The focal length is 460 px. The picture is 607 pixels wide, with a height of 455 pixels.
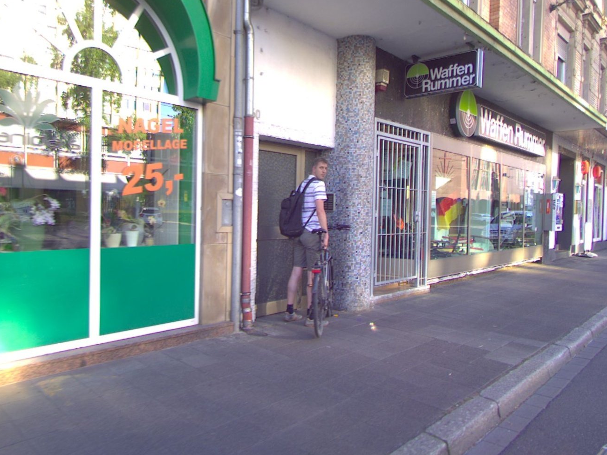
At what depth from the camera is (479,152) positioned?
989 cm

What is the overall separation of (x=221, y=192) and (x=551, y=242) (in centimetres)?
1199

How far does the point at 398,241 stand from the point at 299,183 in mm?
3727

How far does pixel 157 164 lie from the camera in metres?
4.38

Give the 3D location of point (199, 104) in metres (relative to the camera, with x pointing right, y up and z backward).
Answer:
(-1.10, 1.25, -4.77)

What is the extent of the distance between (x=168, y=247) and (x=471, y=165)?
8711 mm

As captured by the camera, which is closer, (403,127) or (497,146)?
(403,127)

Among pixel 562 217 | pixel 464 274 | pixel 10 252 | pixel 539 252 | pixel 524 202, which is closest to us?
pixel 10 252

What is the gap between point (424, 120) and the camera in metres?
8.03

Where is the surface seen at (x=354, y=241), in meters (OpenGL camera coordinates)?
(0.68, -0.17, -6.52)

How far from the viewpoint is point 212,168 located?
4.81 meters

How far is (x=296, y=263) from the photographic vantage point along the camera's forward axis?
5666 millimetres

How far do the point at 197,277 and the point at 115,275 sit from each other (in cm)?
97

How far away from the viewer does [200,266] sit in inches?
191

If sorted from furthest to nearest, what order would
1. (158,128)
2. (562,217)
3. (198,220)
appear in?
(562,217), (158,128), (198,220)

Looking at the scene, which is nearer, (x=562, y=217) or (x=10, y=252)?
(x=10, y=252)

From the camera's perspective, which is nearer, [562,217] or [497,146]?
[497,146]

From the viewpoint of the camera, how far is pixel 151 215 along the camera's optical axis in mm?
4807

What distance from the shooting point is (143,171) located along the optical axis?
5076 millimetres

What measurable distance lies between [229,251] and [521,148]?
930cm

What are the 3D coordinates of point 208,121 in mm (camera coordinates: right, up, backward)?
(-1008, 1075, -4754)

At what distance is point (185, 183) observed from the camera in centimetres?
491

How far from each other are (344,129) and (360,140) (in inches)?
10.9
